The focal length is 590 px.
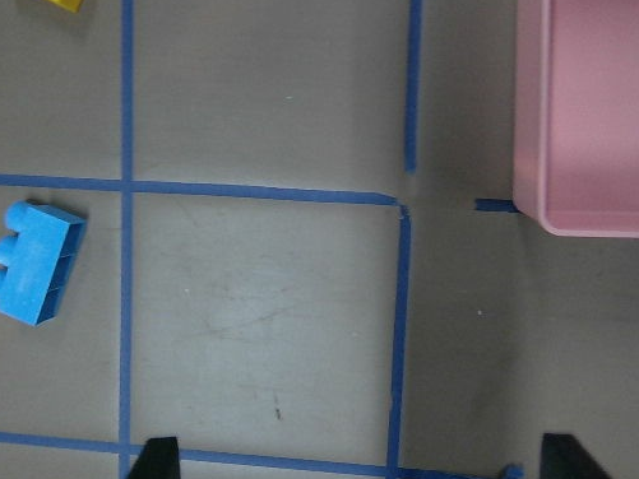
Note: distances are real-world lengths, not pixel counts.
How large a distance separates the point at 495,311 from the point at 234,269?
0.225 m

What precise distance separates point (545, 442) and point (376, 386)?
381mm

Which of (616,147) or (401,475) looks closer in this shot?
(616,147)

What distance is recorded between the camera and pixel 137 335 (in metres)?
0.524

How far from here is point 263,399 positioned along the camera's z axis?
0.523m

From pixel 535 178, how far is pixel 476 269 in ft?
0.358

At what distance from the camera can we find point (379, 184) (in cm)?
49.5

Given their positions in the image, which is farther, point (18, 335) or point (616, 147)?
point (18, 335)

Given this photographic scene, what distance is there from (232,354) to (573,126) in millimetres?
343

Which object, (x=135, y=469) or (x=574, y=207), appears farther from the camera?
(x=574, y=207)

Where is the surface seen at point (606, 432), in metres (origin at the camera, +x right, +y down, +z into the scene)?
(0.244, 0.164, 0.506)

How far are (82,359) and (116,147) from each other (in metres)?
0.192

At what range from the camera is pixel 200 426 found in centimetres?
52.9

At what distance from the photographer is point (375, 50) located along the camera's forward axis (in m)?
0.483

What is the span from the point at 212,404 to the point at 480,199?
0.960ft

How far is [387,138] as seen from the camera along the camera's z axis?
490 mm

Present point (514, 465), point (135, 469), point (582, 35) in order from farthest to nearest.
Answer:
1. point (514, 465)
2. point (582, 35)
3. point (135, 469)

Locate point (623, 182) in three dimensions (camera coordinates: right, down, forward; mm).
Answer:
(246, -46, 480)

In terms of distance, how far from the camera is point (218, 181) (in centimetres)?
50.3

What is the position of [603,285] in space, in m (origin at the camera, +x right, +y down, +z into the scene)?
(0.236, 0.039, 0.492)

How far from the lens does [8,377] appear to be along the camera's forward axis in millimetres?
536

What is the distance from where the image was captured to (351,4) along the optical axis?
48.0 cm

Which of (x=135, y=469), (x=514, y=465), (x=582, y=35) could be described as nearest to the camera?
(x=135, y=469)
